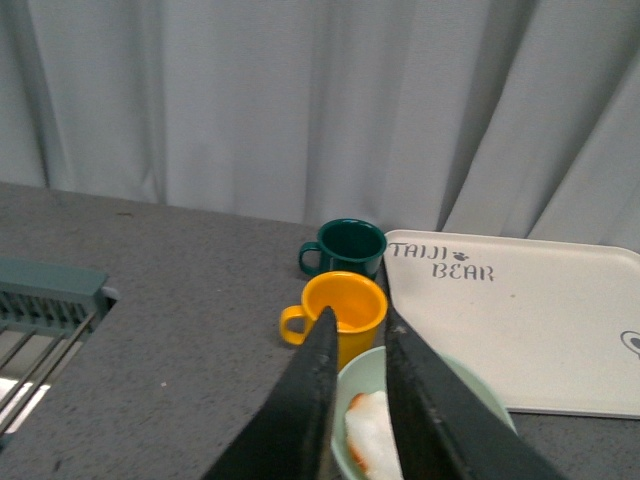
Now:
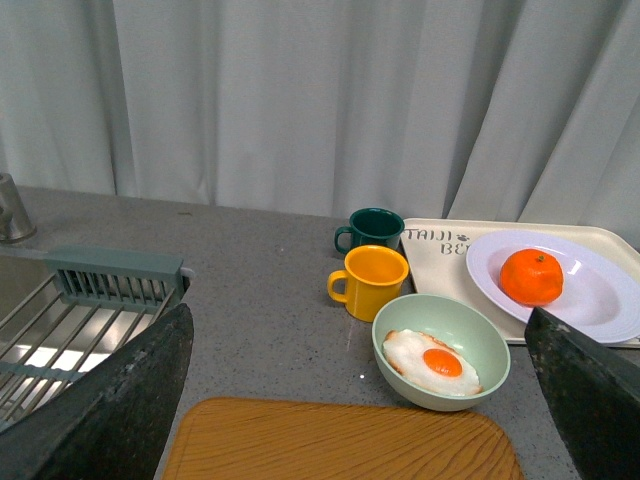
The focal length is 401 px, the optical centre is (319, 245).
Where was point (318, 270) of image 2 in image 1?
[277, 295]
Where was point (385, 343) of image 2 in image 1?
[348, 414]
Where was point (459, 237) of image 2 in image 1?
[456, 255]
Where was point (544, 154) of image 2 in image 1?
[565, 158]
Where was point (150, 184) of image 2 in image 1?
[86, 177]
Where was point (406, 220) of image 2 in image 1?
[391, 232]
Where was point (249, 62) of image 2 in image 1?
[197, 27]
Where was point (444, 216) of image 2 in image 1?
[439, 228]
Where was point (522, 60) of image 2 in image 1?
[547, 35]
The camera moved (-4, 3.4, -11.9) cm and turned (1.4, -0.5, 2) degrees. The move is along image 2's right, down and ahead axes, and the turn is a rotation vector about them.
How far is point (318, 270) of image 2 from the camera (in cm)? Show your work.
Match in image 1: (277, 295)
Lens distortion: small
Corrected for the turn = (277, 295) rotated by (-1.4, 0.5, -2) degrees = (282, 306)
Shift in x = 282 - 318 = -36 px
Pixels from centre = 282 - 319 = -37 px
Depth = (focal length · move right - pixels from centre · move ahead) / shift = (401 · (-4) - (-37) · (-11.9)) / (-36) = (-1604 - 440.3) / (-36) = -2044.3 / (-36) = 56.8 cm
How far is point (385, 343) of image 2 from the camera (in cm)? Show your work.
Match in image 1: (348, 414)
Lens distortion: small
Corrected for the turn = (348, 414) rotated by (-1.4, 0.5, -2) degrees = (358, 425)
Shift in y = 425 - 343 = 82 px
Pixels from centre = 425 - 245 = 180 px
Depth = (focal length · move down - pixels from centre · move ahead) / shift = (401 · 3.4 - 180 · (-11.9)) / 82 = (1363.4 - (-2142)) / 82 = 3505.4 / 82 = 42.7 cm
